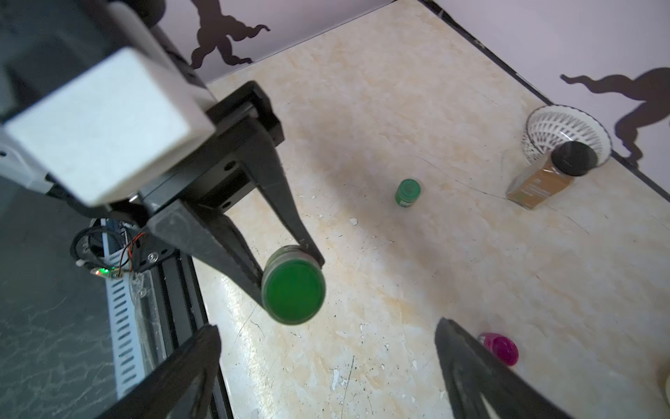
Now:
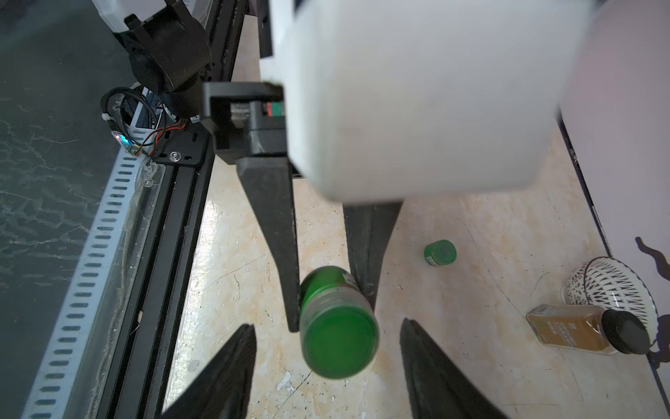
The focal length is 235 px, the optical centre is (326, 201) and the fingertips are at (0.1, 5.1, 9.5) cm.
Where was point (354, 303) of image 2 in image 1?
[287, 259]
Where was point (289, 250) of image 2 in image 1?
[224, 257]
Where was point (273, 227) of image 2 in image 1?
[202, 250]
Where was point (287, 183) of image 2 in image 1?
[189, 215]
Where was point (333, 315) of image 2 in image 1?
[276, 276]
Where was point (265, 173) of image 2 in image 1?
[170, 219]
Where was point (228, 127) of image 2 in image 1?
[137, 208]
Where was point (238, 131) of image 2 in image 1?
[145, 208]
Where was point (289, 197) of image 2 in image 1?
[199, 224]
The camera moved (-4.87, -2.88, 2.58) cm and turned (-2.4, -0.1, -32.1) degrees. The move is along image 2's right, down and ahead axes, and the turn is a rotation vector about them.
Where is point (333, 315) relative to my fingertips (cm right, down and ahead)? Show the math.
Same point in image 1: (276, 276)
Lens distortion: small
Corrected for the turn = (276, 276) rotated by (2.4, 0.1, 32.1) degrees = (248, 228)
Shift in y = 228 - 315 = -87 px
Pixels from centre = 228 - 201 = 27 px
Depth = (focal length · move down - pixels from centre · move ahead) / shift = (235 · (-2.88) - 27 · 2.58) / (-87) = (-676.8 - 69.66) / (-87) = -746.46 / (-87) = 8.6 cm
Right of the camera ≈ 0.3 cm
Down from the camera ≈ 3.9 cm
Offset = (right, down, depth) - fingertips = (0.3, 3.9, 8.6) - (0.1, 5.1, 9.5) = (0.2, -1.2, -0.9) cm
Would closing now pinch that exact spot? maybe
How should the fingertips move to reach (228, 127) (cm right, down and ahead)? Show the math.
Same point in image 1: (137, 208)
Lens distortion: small
Corrected for the turn = (137, 208) rotated by (2.4, 0.1, 32.1) degrees = (164, 97)
Shift in x = 164 - 228 = -64 px
Pixels from centre = 164 - 326 = -162 px
Depth = (focal length · move right - pixels from centre · move ahead) / shift = (235 · (-4.87) - (-162) · 2.58) / (-64) = (-1144.45 - (-417.96)) / (-64) = -726.49 / (-64) = 11.4 cm
Right of the camera ≈ -4.7 cm
Down from the camera ≈ -3.3 cm
Offset = (right, down, depth) - fingertips = (-4.7, -3.3, 11.4) - (0.1, 5.1, 9.5) = (-4.8, -8.4, 1.9) cm
Would closing now pinch that exact spot? no
